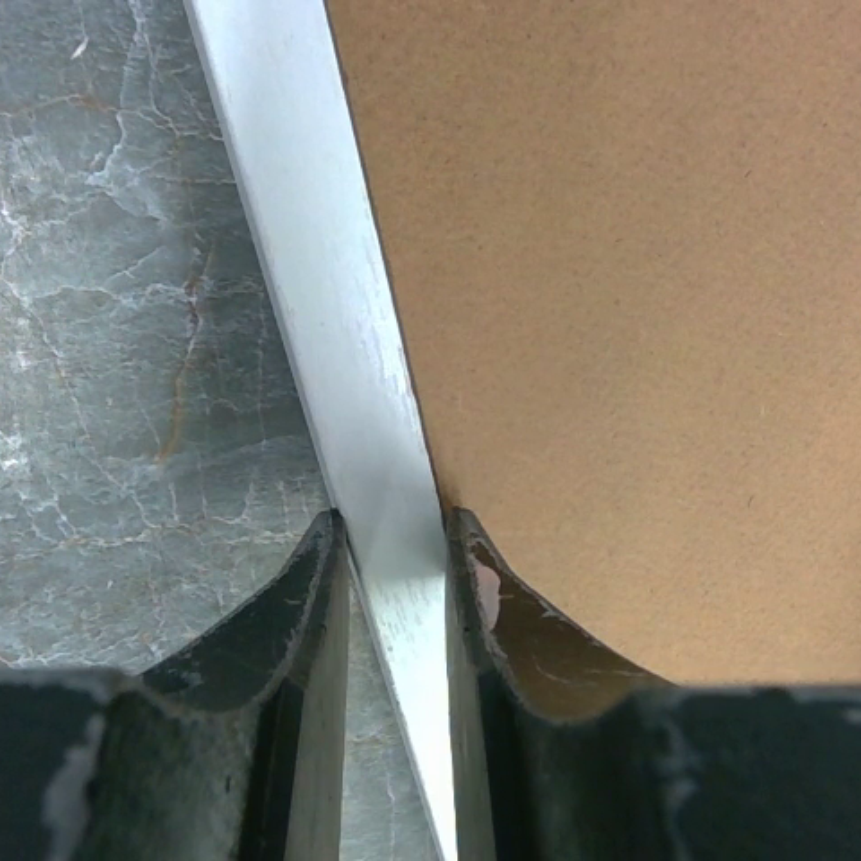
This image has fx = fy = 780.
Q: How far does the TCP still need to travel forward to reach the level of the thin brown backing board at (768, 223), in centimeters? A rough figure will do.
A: 4 centimeters
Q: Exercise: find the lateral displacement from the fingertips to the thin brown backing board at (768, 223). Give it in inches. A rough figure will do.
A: 3 inches to the right
